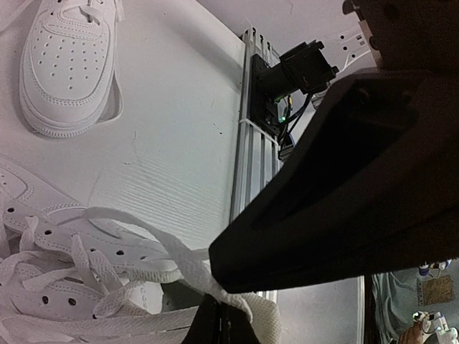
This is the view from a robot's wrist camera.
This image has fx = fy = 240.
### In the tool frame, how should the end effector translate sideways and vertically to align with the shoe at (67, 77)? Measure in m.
0.120 metres to the left, then 0.084 metres up

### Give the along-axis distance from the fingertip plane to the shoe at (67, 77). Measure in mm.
Approx. 105 millimetres

